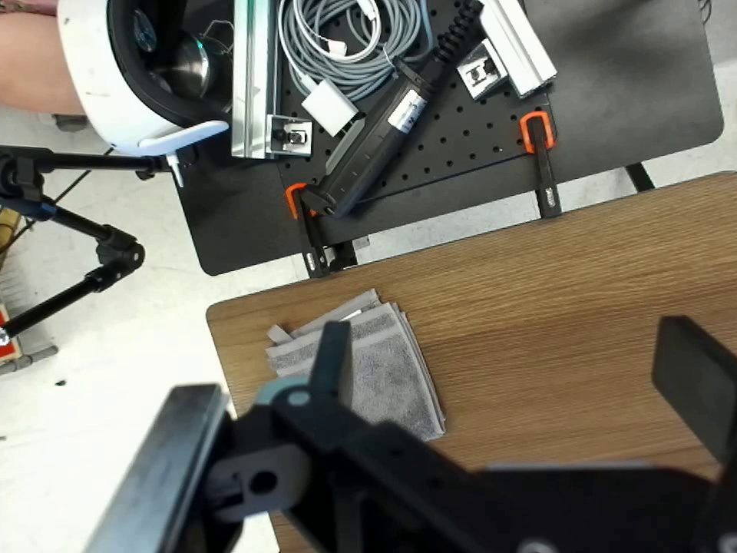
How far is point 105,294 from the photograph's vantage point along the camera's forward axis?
1.637 meters

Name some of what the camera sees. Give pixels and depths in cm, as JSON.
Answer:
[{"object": "towel", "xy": [393, 375], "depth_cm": 64.7}, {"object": "black perforated board", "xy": [450, 154], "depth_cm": 60.6}, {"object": "table", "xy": [550, 306], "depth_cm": 61.9}]

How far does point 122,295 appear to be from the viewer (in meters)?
1.623

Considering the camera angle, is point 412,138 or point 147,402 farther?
point 147,402

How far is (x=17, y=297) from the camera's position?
1713mm

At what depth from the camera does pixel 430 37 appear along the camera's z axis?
0.569 meters

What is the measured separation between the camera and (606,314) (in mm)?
603

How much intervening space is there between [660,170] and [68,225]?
1.102m

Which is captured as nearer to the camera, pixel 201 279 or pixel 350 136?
pixel 350 136

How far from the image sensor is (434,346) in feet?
2.181

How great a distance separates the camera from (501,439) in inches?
25.97

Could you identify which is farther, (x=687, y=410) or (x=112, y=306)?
(x=112, y=306)

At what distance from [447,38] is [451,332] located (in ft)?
1.048

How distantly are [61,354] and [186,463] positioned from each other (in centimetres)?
183.5

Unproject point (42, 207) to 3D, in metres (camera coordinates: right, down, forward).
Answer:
(-0.317, -0.067, 0.579)

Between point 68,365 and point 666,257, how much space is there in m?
1.662

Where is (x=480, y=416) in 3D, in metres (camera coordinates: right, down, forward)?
(0.134, 0.167, 0.662)

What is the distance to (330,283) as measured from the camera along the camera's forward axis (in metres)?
0.689
